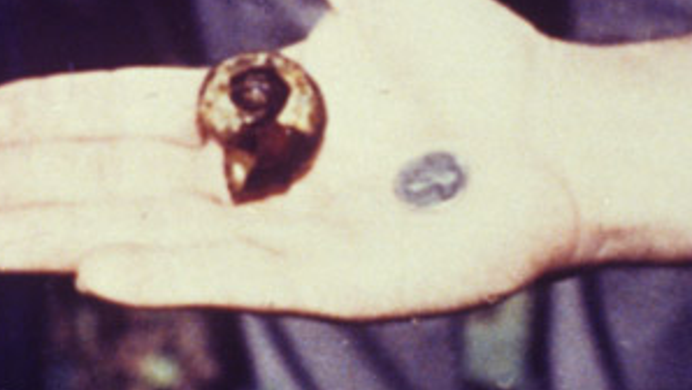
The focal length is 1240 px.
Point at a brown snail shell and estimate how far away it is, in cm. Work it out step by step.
Position in the image: (261, 121)
Opposite edges: (249, 54), (275, 193)
Apparent size = √((275 − 249)² + (193 − 54)²) = 141 px
Real size ≈ 4.6 cm
Distance = focal length × real size ÷ apparent size = 1240 × 4.6 ÷ 141 = 40.5 cm
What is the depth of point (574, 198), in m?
0.401
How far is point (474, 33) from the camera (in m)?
0.405
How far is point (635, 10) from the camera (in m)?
0.404
